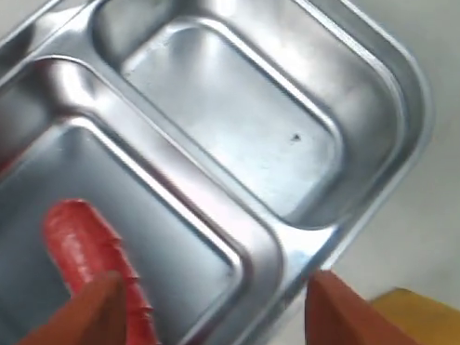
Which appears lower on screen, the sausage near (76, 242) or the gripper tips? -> the gripper tips
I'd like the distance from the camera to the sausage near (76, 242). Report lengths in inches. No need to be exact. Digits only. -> 8
